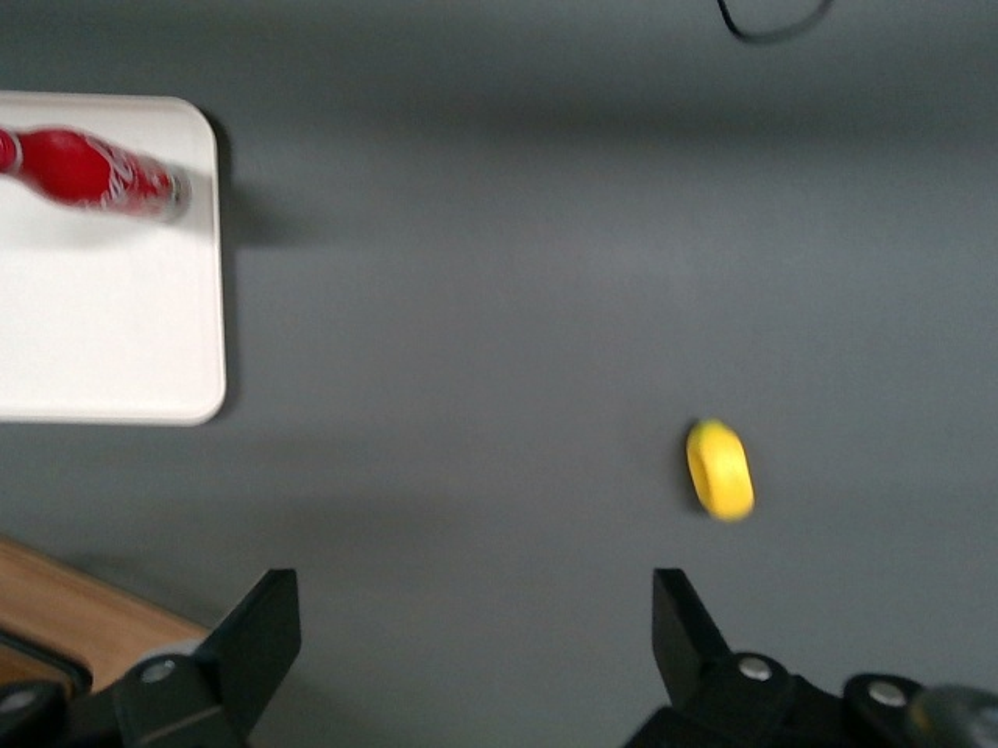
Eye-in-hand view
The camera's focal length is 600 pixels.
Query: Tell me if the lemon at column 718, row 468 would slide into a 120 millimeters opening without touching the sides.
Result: Yes.
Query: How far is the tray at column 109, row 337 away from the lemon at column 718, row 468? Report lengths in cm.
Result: It's about 53.1 centimeters.
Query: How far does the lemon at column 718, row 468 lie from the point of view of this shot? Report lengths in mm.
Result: Approximately 503 millimeters.
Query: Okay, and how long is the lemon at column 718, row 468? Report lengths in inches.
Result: Best guess, 3.6 inches.
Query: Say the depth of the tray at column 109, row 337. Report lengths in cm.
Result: 51.3 centimeters, roughly.
